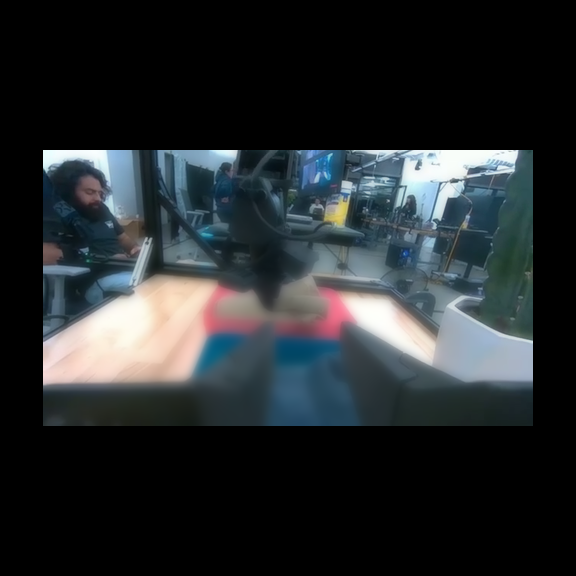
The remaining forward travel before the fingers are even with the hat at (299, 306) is 292 millimetres.
